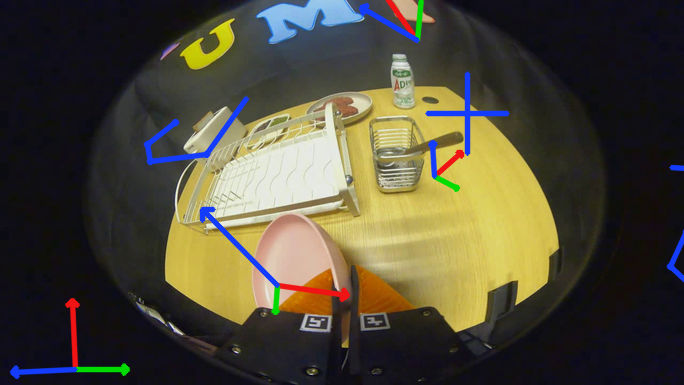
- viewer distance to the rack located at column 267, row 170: 15 in.
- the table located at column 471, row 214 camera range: 9 in.
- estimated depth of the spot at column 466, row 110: 15 in.
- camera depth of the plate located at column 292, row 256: 8 in.
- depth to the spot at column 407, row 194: 11 in.
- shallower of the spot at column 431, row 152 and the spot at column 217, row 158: The spot at column 431, row 152.
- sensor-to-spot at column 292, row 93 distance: 22 in.
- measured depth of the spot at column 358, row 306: 3 in.
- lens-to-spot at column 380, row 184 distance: 11 in.
